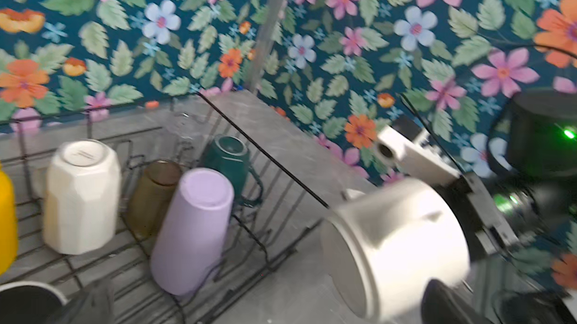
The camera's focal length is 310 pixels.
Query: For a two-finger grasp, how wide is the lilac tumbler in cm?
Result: 7.2 centimeters
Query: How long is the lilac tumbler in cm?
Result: 14.5 centimeters
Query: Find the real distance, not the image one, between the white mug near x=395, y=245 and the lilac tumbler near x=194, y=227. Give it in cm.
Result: 20.7 centimeters
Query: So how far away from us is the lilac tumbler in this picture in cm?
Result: 33.5 centimeters
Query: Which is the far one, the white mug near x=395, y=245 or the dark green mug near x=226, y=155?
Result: The dark green mug
